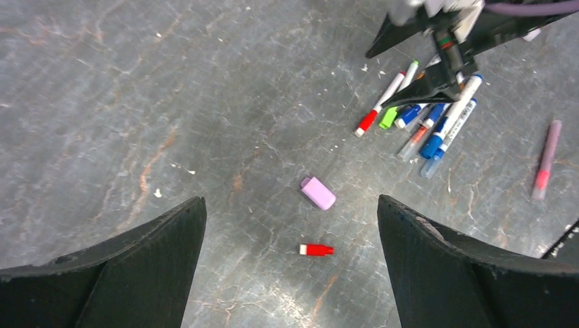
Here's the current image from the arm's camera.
Prompt: Is pixel (331, 41) at less than 76 cm from the camera?
Response: Yes

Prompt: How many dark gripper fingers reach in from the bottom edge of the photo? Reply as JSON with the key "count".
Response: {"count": 2}

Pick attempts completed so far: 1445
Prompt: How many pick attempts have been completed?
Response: 1445 pick attempts

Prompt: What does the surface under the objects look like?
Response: grey, marble-like with brownish veins

Prompt: Calculate the distance from pixel (331, 41) to pixel (559, 139). (Unit: centimeters)
Response: 35.8

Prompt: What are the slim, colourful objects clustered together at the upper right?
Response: marker pens

Prompt: What is the Euclidean distance between the pink-red pen at pixel (545, 160) and pixel (321, 37), in centimeters?
Response: 35.5

Prompt: please estimate depth for pixel (321, 37)
(Unit: centimeters)
Response: 40.4

